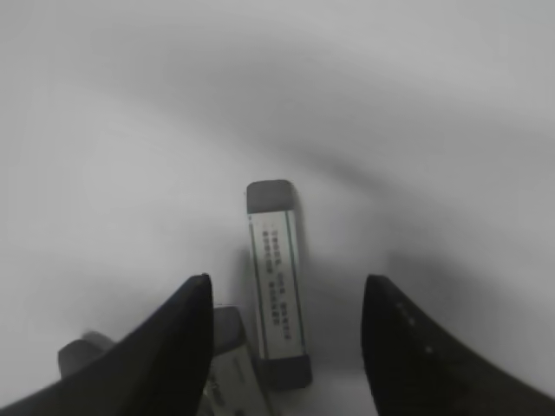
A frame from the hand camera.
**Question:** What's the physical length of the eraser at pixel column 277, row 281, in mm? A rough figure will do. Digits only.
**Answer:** 70

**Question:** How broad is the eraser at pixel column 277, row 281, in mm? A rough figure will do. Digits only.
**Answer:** 15

